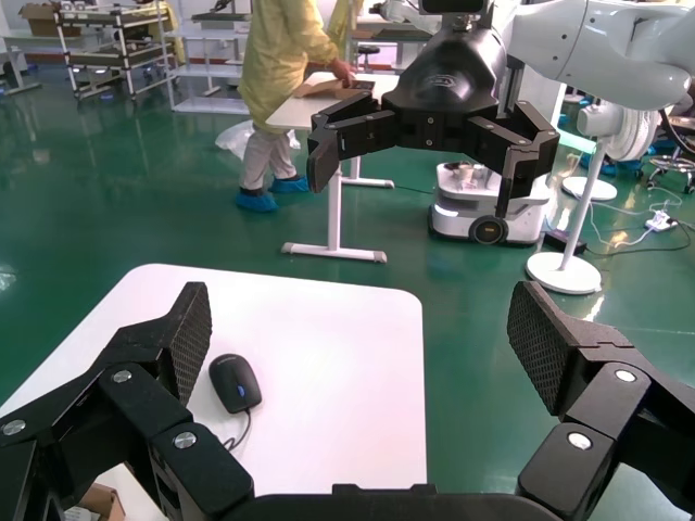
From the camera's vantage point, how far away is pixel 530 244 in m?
2.83

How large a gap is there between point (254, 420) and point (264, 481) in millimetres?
96

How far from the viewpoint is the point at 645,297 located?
2.33 meters

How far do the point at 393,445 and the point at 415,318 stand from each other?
11.11 inches

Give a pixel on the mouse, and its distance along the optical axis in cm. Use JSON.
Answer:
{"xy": [234, 382], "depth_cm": 66.7}

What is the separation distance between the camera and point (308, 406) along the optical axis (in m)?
0.68

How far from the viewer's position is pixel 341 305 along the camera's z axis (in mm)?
895

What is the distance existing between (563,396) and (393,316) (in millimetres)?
752

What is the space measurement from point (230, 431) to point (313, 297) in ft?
1.07

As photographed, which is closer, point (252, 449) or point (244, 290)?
point (252, 449)

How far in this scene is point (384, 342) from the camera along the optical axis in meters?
0.81

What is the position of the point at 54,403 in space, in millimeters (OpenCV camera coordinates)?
(-62, 30, 98)

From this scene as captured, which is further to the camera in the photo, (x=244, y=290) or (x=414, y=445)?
(x=244, y=290)

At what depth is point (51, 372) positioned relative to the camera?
70.4 centimetres

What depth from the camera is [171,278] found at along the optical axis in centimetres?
93.5

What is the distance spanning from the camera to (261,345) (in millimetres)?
787

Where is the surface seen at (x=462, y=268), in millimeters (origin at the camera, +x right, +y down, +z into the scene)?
(619, 44, 2587)
